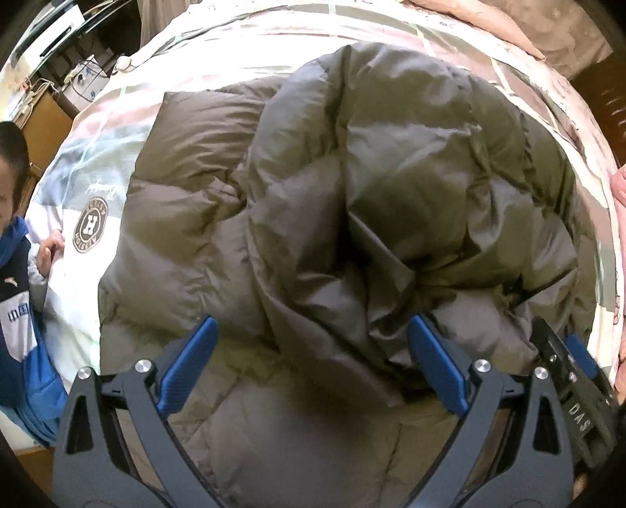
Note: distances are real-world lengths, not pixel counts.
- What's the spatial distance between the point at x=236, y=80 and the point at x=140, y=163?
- 22.0 centimeters
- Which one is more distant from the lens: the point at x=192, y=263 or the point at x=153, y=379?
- the point at x=192, y=263
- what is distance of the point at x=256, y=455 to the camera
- 16.5 centimeters
